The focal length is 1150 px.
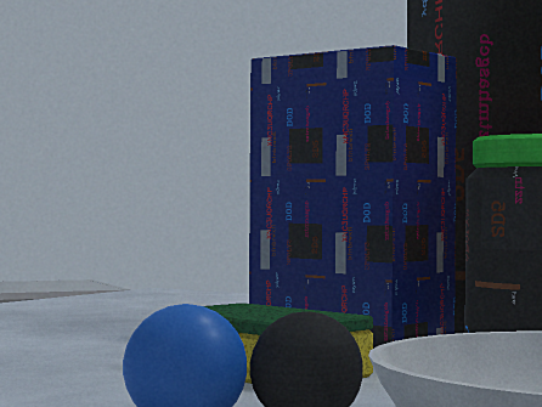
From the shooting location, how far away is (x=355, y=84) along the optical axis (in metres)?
0.62

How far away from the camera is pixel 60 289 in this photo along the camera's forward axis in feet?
8.04

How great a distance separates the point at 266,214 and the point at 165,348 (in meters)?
0.29

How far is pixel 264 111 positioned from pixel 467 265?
0.541 ft

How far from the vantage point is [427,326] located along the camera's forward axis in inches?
24.91

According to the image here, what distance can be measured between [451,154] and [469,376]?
0.30m

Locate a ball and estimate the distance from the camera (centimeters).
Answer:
(306, 368), 38.5 centimeters

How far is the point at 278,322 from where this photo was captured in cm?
40.0

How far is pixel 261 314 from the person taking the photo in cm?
52.0

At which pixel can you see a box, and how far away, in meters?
(355, 186), 0.620 meters

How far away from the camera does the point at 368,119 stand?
2.018 feet

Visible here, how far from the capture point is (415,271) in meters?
0.62

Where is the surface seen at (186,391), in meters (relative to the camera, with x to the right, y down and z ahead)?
(-0.028, 0.062, 0.376)

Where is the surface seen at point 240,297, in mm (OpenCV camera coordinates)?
(-25, 75, 928)

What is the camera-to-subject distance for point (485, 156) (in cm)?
54.6
